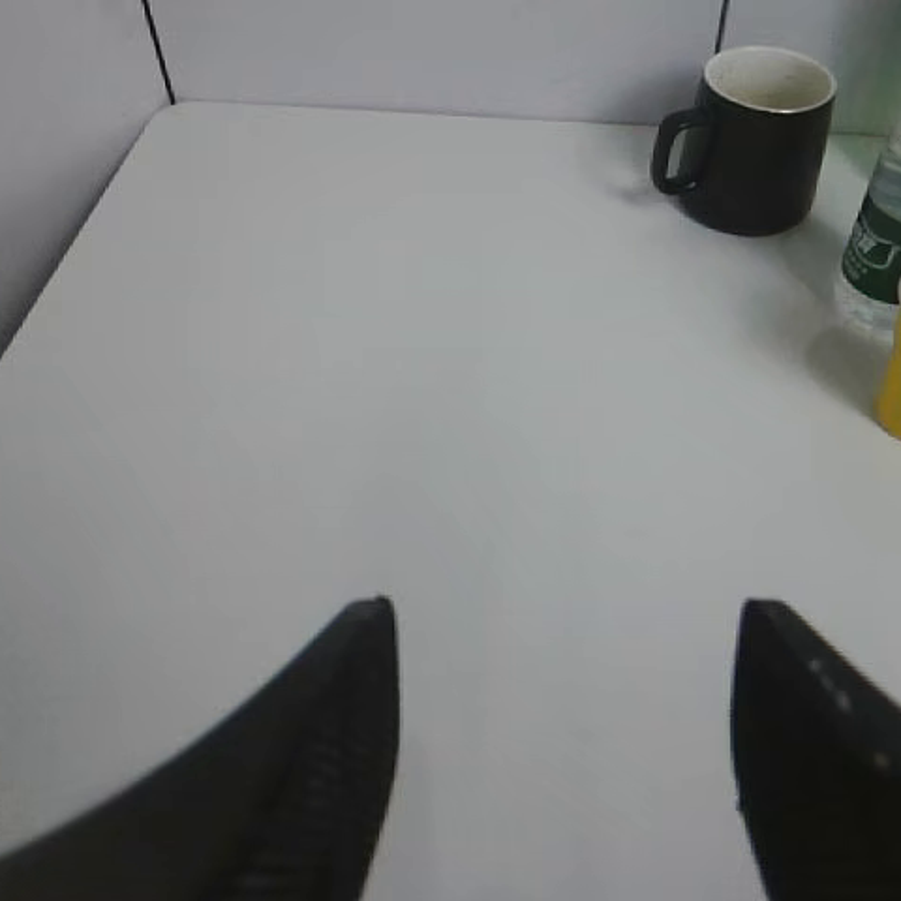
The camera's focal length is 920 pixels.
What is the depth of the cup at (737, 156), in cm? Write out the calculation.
Actual size ~ 12.2 cm
Opposite edges: (721, 230), (762, 47)
Size in pixels = sqrt((762 - 721)**2 + (230 - 47)**2) = 188 px
Distance = focal length * actual size / size in pixels = 920 * 12.2 / 188 = 59.7 cm
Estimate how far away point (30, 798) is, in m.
0.33
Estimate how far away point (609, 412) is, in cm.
47.8
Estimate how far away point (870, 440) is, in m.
0.48
